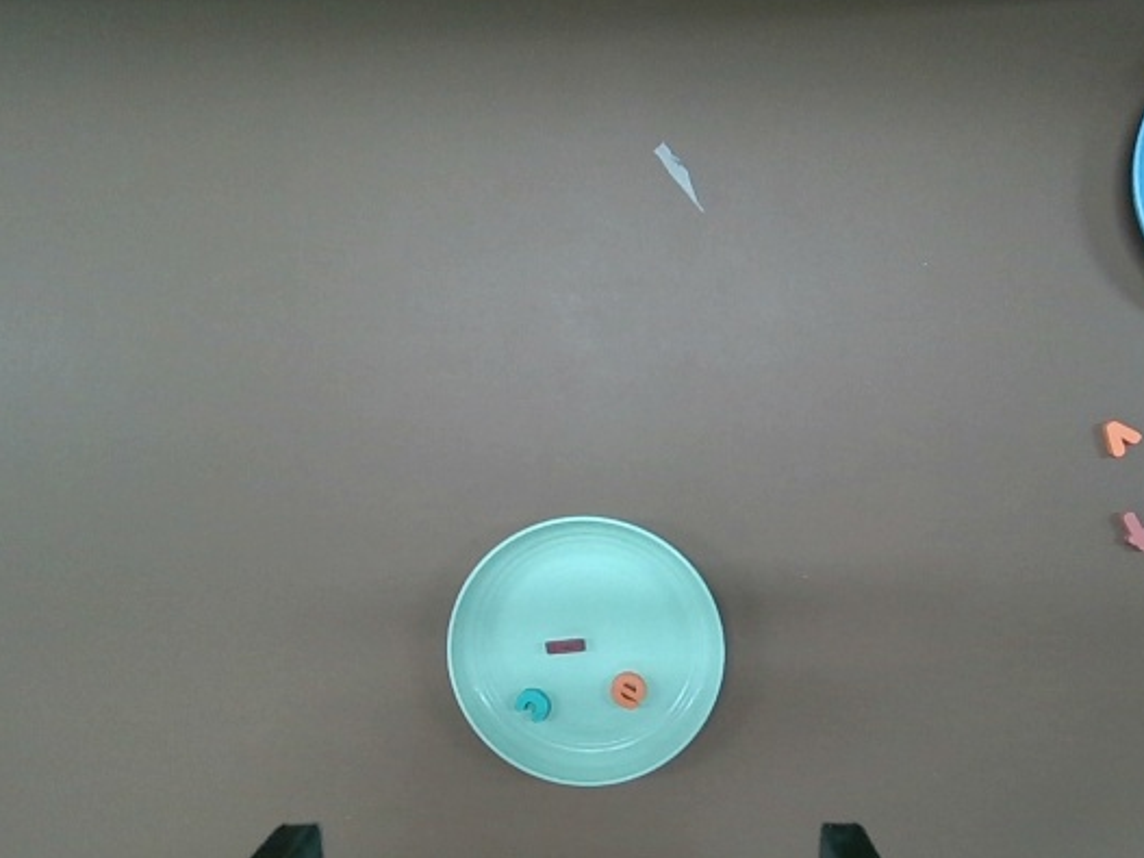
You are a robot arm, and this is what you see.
Give me the width of the green plate at column 600, row 581, please.
Answer:
20 centimetres
